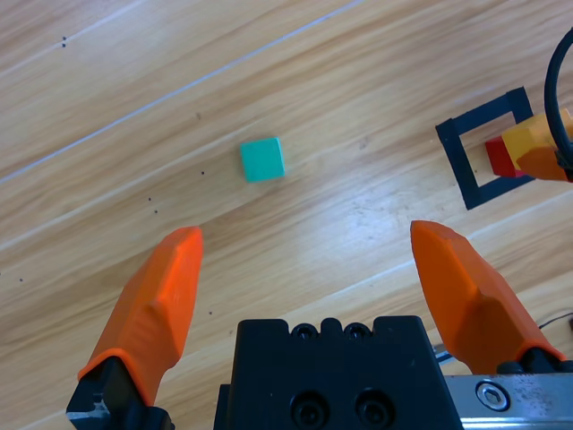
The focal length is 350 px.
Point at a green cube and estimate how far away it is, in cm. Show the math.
Position in the image: (261, 160)
Edges: (241, 164), (283, 156)
Size in the image = sqrt((283 - 241)^2 + (164 - 156)^2) = 43 px
Real size: about 4.2 cm
Depth = focal length * real size / size in the image = 350 * 4.2 / 43 = 34.2 cm
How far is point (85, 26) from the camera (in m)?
0.375
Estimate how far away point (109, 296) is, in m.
0.422
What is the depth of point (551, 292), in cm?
41.2
